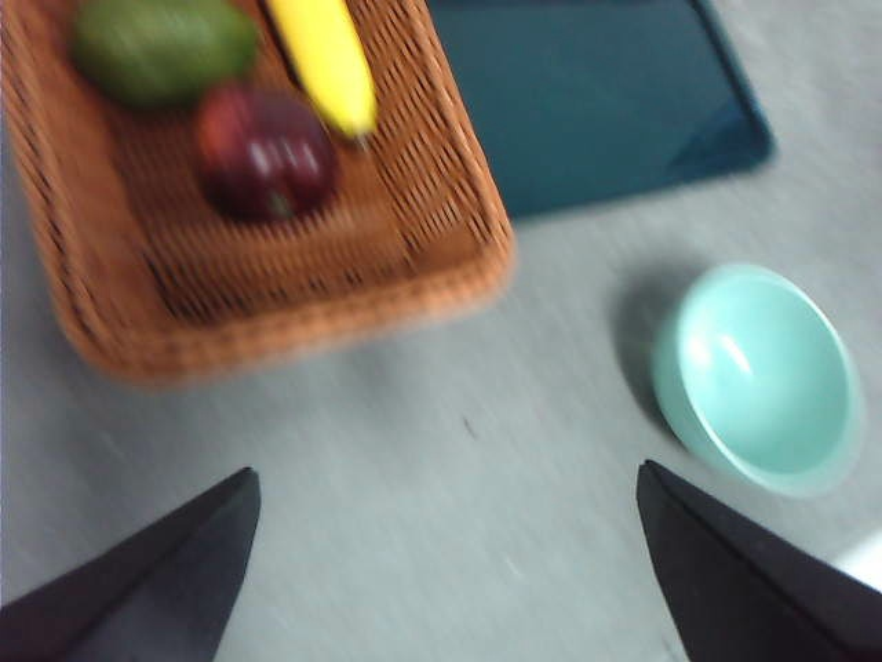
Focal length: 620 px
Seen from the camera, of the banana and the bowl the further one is the bowl.
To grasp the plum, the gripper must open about 60 mm.
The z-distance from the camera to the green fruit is 280 mm.
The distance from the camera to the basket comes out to 258 mm.
